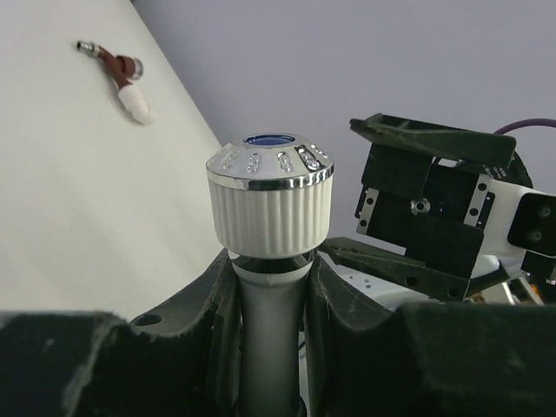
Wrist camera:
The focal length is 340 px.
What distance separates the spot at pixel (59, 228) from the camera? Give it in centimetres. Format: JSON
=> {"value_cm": 39.2}
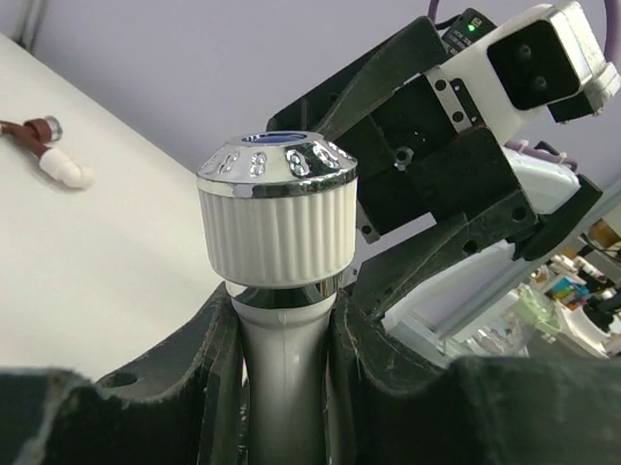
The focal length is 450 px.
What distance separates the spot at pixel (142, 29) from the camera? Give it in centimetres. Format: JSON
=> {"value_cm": 80.6}
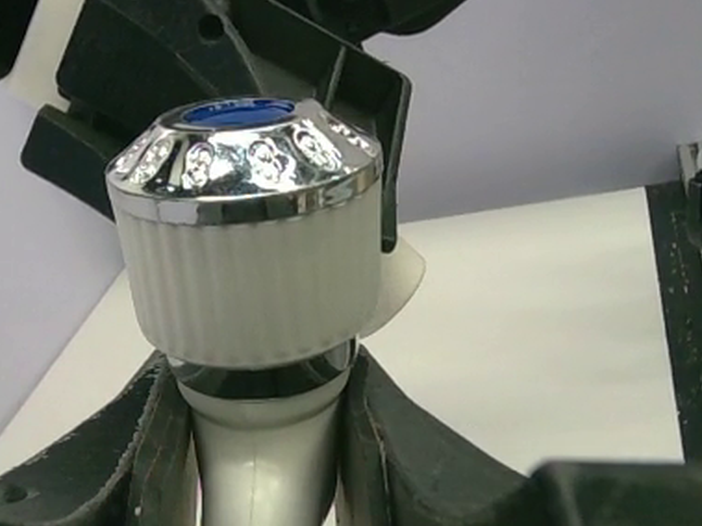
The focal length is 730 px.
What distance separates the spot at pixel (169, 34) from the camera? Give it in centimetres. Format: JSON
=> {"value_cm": 20.0}
